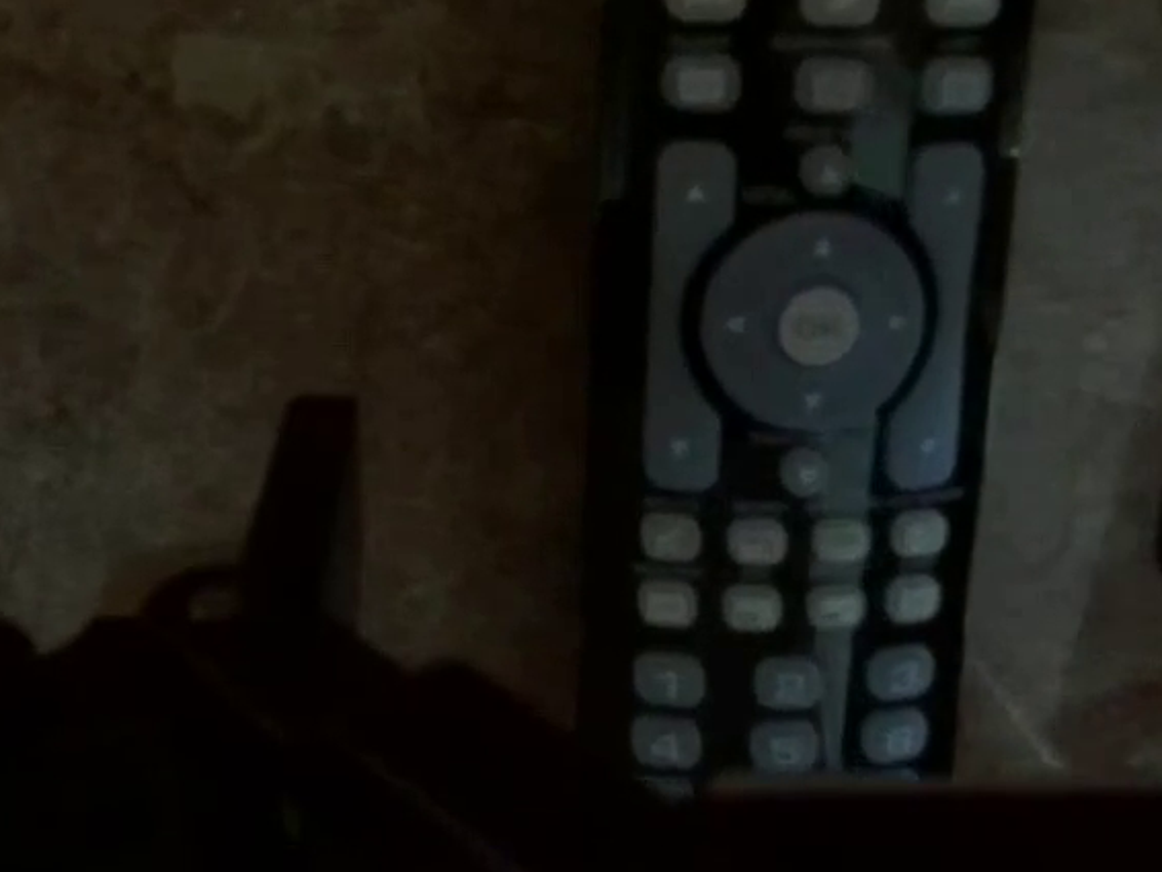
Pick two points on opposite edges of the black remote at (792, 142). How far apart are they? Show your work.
Physical size ≈ 4.6 cm
Endpoints: (604, 136), (1013, 150)
Size in the image = √((1013 - 604)² + (150 - 136)²) = 409 px
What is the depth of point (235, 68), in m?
0.19
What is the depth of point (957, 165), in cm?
16.8
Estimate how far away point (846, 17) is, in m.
0.16
